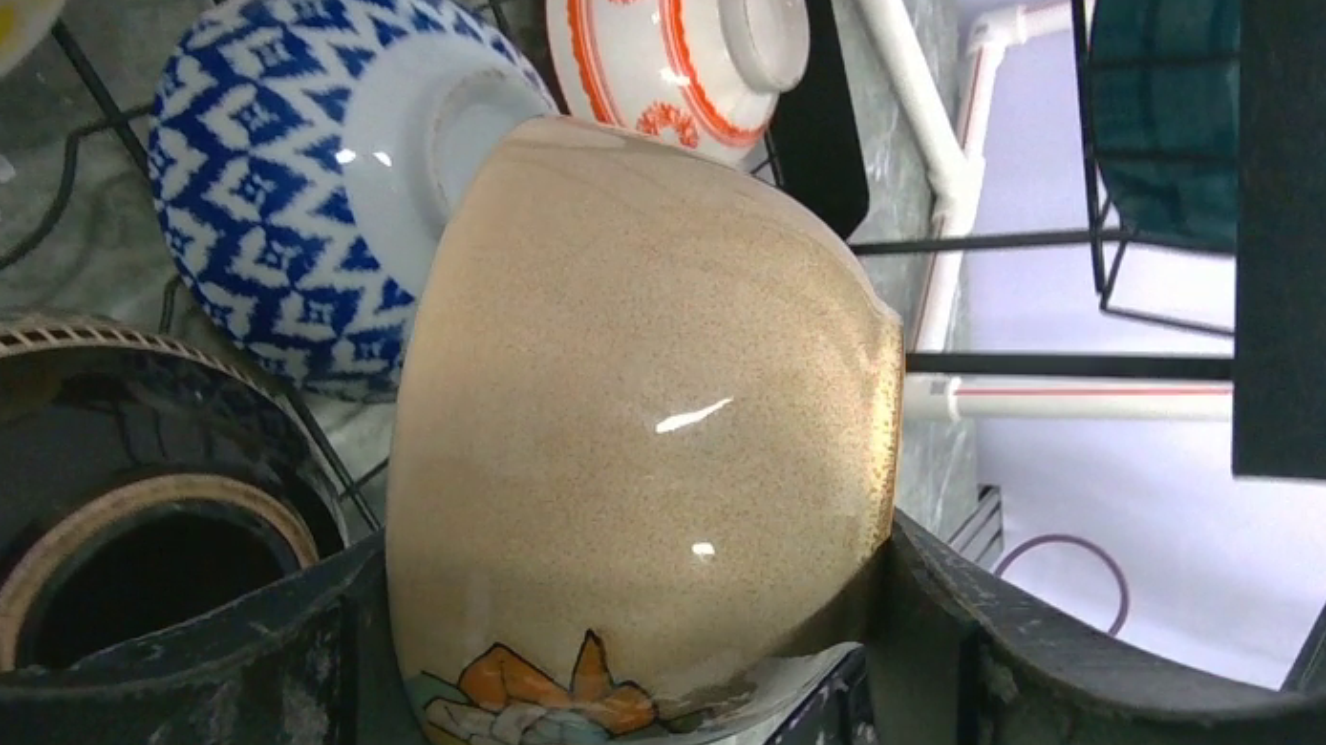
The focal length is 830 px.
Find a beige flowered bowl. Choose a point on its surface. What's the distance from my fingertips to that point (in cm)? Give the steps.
Where the fingertips would meet: at (669, 505), depth ≈ 14.9 cm
Beige flowered bowl: at (652, 398), depth ≈ 10.1 cm
Ahead = object depth − fingertip depth = 10.1 − 14.9 = -4.8 cm
Right of the fingertips ≈ 0.0 cm
Down from the fingertips ≈ -1.9 cm
Distance = √(ahead² + right² + down²) = √((-4.8)² + 0.0² + (-1.9)²) = 5.2 cm
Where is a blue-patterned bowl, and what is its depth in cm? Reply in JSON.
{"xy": [342, 98], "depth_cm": 18.0}
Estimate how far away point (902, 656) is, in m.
0.107
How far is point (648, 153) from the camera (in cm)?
11.6
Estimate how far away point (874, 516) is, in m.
0.116
